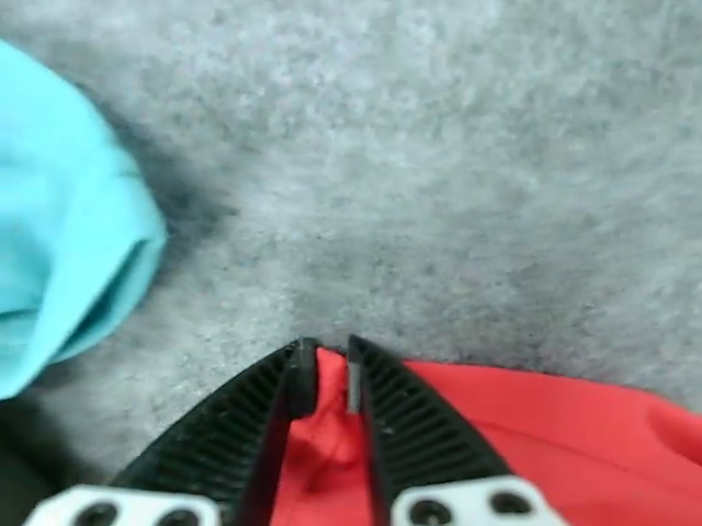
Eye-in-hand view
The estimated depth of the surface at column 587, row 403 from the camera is 120mm.
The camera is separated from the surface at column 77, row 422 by 130mm.
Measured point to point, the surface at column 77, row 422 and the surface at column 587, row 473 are 130mm apart.
